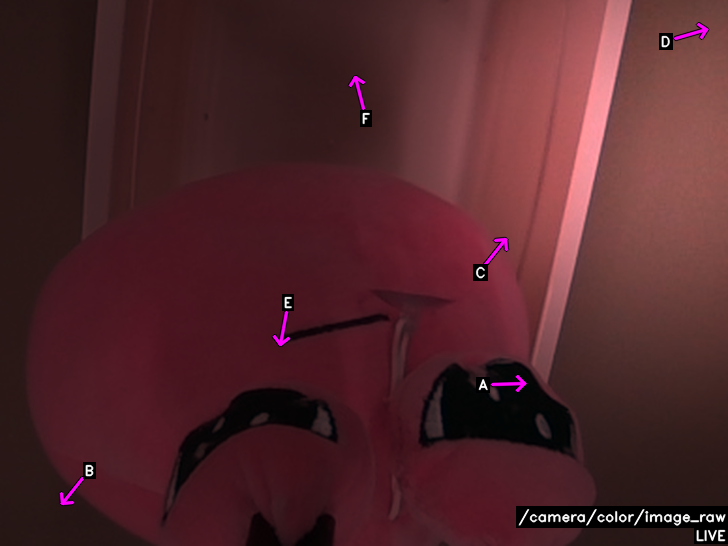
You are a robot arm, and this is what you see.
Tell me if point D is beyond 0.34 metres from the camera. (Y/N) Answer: Y.
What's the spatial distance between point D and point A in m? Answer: 0.396
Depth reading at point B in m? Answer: 0.516
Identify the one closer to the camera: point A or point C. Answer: point A
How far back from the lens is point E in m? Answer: 0.198
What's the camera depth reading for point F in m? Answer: 0.462
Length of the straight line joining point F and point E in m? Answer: 0.301
